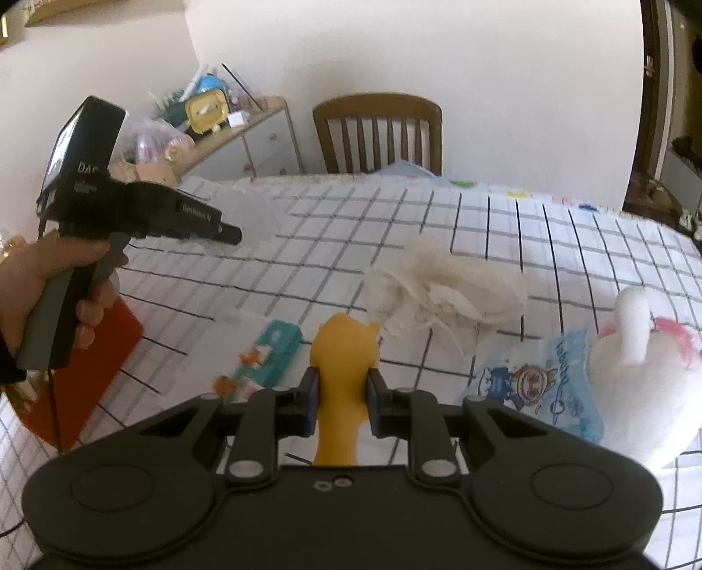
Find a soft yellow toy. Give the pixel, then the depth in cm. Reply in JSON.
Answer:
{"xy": [344, 350], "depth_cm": 13.9}

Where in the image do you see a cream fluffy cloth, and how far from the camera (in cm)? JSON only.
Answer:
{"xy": [443, 286], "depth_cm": 24.5}

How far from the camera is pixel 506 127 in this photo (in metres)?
0.876

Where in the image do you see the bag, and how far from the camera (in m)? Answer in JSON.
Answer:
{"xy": [250, 211], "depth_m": 0.291}

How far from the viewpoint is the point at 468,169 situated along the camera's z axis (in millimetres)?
1037

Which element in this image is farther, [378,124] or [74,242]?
[378,124]

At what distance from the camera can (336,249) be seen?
0.364 m

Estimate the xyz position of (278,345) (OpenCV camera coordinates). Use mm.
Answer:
(-53, 37, 252)

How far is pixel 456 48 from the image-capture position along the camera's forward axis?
0.743 meters

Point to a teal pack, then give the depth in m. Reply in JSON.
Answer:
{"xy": [272, 359], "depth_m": 0.243}

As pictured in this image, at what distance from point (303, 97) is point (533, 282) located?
3.542 ft

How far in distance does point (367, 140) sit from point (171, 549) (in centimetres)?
116.6

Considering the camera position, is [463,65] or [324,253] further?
[463,65]

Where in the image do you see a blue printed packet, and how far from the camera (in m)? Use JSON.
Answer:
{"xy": [548, 381], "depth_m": 0.184}

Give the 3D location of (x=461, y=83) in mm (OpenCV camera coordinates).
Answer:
(369, -685, 825)

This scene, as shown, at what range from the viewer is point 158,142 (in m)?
0.705

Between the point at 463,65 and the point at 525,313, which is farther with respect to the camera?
the point at 463,65

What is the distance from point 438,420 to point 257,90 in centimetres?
130.9

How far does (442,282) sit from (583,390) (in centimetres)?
13.4

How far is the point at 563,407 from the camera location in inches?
6.36

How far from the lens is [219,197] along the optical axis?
0.286 meters

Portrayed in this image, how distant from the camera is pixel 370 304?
0.877 feet

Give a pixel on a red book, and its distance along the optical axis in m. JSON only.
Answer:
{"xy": [83, 376], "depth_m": 0.242}
